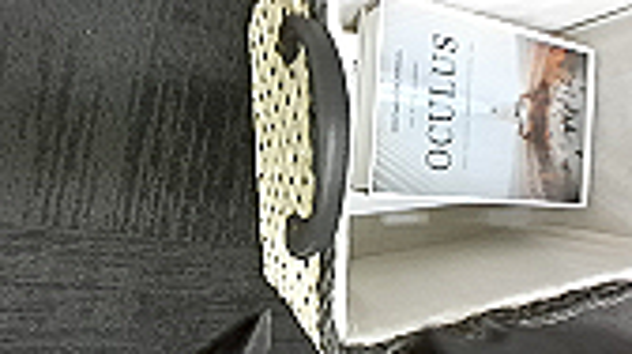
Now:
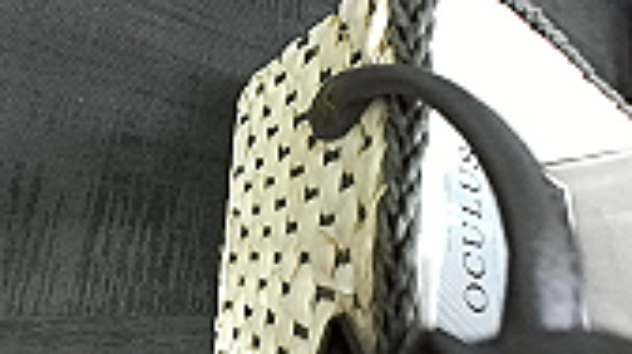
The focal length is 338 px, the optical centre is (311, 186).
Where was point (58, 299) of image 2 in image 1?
[100, 212]
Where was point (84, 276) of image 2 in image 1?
[130, 188]
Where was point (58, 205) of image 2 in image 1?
[96, 95]
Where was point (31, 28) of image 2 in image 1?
out of view
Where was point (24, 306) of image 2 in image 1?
[62, 217]
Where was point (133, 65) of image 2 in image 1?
out of view
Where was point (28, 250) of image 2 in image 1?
[63, 149]
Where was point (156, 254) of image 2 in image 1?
[213, 170]
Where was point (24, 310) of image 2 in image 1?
[62, 221]
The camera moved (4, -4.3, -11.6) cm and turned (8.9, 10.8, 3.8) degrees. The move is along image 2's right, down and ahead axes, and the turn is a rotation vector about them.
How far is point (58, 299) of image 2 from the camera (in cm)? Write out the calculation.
Match in image 1: (100, 212)
Lens distortion: small
With the camera's turn undone = (100, 212) rotated by (-8.9, -10.8, -3.8) degrees = (-6, 294)
Disparity in x = -6 - 58 = -64 px
Pixels from centre = -6 - 311 = -317 px
Depth = (focal length · move right - pixels from centre · move ahead) / disparity = (338 · 4 - (-317) · (-11.6)) / (-64) = (1352 - 3677.2) / (-64) = -2325.2 / (-64) = 36.3 cm
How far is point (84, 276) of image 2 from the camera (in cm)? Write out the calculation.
Match in image 1: (130, 188)
Lens distortion: small
With the camera's turn undone = (130, 188) rotated by (-8.9, -10.8, -3.8) degrees = (36, 261)
Disparity in x = 36 - 84 = -48 px
Pixels from centre = 36 - 311 = -275 px
Depth = (focal length · move right - pixels from centre · move ahead) / disparity = (338 · 4 - (-275) · (-11.6)) / (-48) = (1352 - 3190) / (-48) = -1838 / (-48) = 38.3 cm
